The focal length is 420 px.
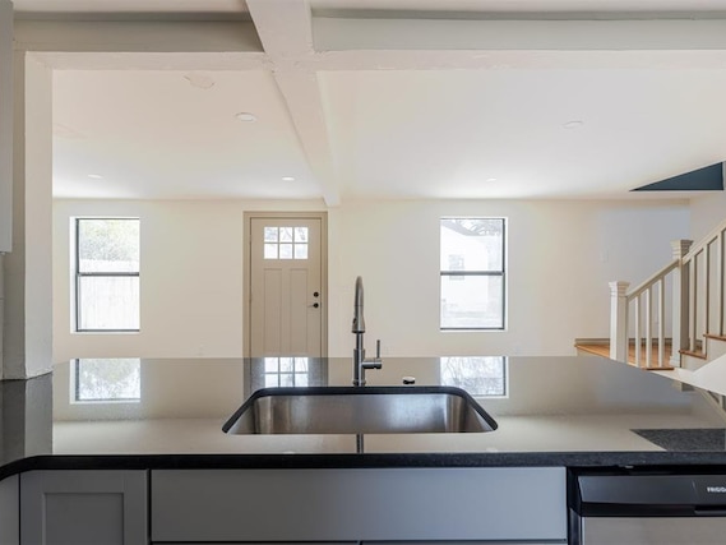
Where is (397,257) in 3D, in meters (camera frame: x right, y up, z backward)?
(0.40, 0.18, -4.88)

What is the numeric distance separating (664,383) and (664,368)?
2414mm

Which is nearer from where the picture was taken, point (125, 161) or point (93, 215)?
point (125, 161)

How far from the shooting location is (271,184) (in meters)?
4.02

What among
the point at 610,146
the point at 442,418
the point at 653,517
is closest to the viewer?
the point at 653,517

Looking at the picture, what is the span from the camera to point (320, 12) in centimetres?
135

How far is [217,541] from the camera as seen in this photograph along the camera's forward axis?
2.67ft

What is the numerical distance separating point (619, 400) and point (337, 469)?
824 mm

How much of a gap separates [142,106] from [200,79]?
0.52 meters

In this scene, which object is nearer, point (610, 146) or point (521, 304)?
point (610, 146)

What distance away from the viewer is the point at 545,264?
486 centimetres

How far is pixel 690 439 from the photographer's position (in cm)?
86

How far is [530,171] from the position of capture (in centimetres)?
353

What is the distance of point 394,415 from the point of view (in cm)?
135

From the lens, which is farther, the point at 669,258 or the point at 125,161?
the point at 669,258

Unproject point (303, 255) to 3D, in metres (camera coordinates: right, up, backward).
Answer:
(-0.71, 0.20, -4.94)

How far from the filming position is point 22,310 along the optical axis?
1.35 metres

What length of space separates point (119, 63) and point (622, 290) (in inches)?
152

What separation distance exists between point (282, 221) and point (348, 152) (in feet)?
6.91

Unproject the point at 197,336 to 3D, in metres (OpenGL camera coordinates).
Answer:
(-1.94, -0.75, -4.87)

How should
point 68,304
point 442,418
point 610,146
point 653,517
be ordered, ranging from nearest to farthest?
point 653,517 → point 442,418 → point 610,146 → point 68,304

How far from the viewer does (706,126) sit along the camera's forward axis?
98.6 inches

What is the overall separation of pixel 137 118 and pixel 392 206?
9.88 ft
